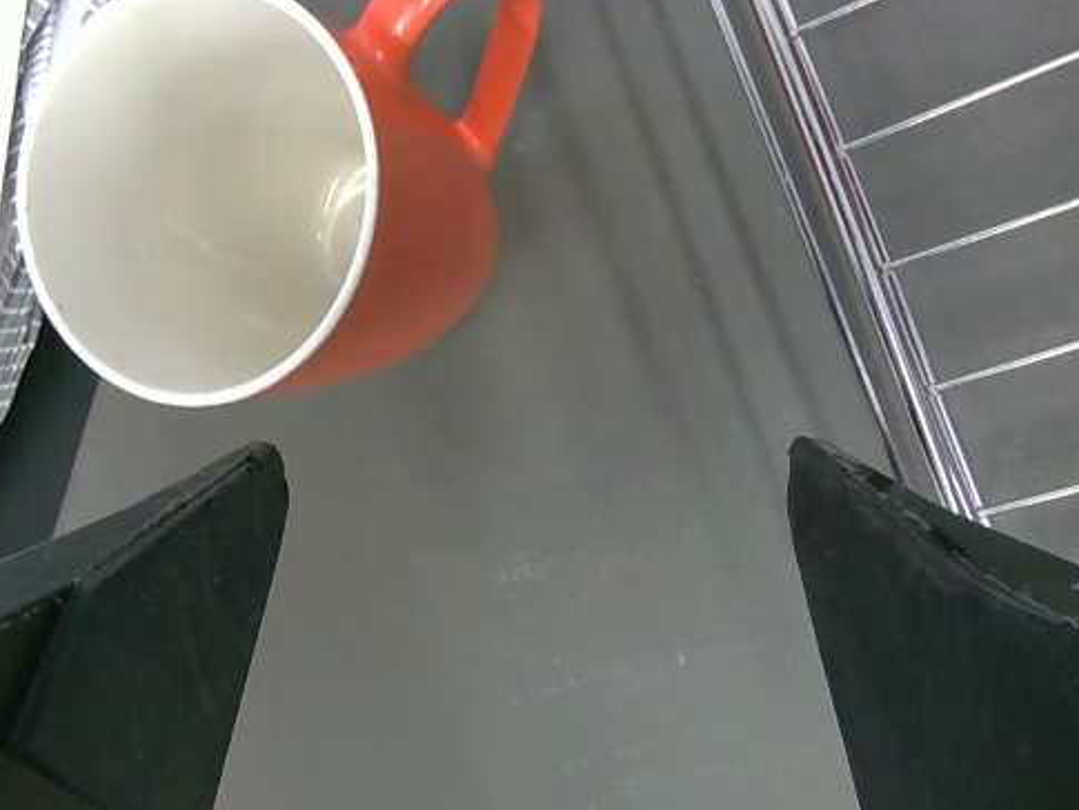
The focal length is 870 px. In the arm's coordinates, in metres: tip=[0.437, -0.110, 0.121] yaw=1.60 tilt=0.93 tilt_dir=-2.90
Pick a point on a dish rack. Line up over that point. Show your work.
Dish rack: pixel (962, 216)
Spot straight below the gripper: (636, 426)
Gap right in the picture ≈ 0.084 m
Gap up in the picture ≈ 0.054 m
Picture right, in the arm's axes = (cos(yaw), sin(yaw)) = (cos(1.60), sin(1.60)) = (-0.029, 1.000)
Picture up, in the arm's axes = (-sin(yaw), cos(yaw)) = (-1.000, -0.029)
Move = gap right × picture right + gap up × picture up = 0.084 × (-0.029, 1.000) + 0.054 × (-1.000, -0.029) = (-0.056, 0.082) m
Target = tip + move = (0.437, -0.110) + (-0.056, 0.082) = (0.381, -0.028) m
Distance to move = √((-0.056)² + 0.082²) = 0.099 m
Lined up before the move (within 0.02 m)? 0.099 ≥ 0.02, so no
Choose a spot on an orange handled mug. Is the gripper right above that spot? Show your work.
Orange handled mug: pixel (317, 194)
Spot straight below the gripper: (636, 426)
Gap right in the picture ≈ -0.093 m
Gap up in the picture ≈ 0.070 m
Picture right, in the arm's axes = (cos(yaw), sin(yaw)) = (cos(1.60), sin(1.60)) = (-0.029, 1.000)
Picture up, in the arm's axes = (-sin(yaw), cos(yaw)) = (-1.000, -0.029)
Move = gap right × picture right + gap up × picture up = -0.093 × (-0.029, 1.000) + 0.070 × (-1.000, -0.029) = (-0.067, -0.095) m
Target = tip + move = (0.437, -0.110) + (-0.067, -0.095) = (0.370, -0.205) m
Distance to move = √((-0.067)² + (-0.095)²) = 0.116 m
Lined up (within 0.02 m)? 0.116 ≥ 0.02, so no
